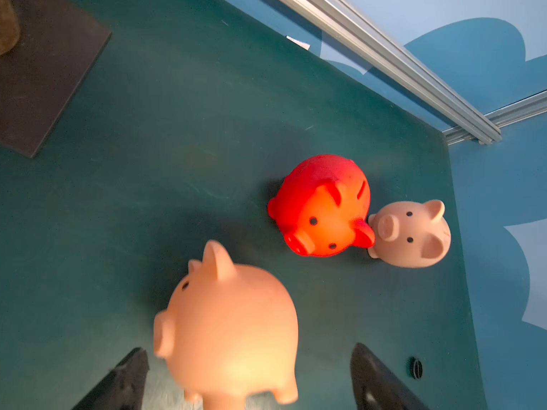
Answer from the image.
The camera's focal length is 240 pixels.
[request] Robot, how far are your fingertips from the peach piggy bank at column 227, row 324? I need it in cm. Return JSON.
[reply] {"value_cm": 8.0}
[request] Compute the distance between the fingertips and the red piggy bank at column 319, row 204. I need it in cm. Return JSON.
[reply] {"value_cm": 17.2}
